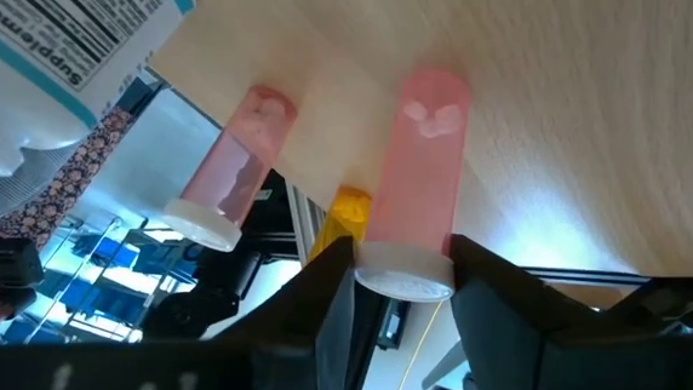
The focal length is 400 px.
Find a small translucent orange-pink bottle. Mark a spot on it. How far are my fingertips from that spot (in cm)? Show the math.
Where the fingertips would meet: pixel (408, 252), depth ≈ 10.9 cm
Small translucent orange-pink bottle: pixel (206, 213), depth ≈ 12.8 cm
Ahead = object depth - fingertip depth = 12.8 - 10.9 = 1.9 cm
Right of the fingertips ≈ -6.4 cm
Down from the fingertips ≈ -0.9 cm
Total distance = sqrt(ahead^2 + right^2 + down^2) = sqrt(1.9^2 + (-6.4)^2 + (-0.9)^2) = 6.7 cm
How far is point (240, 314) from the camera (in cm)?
44.7
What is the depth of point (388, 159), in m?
0.113
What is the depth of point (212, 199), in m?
0.132
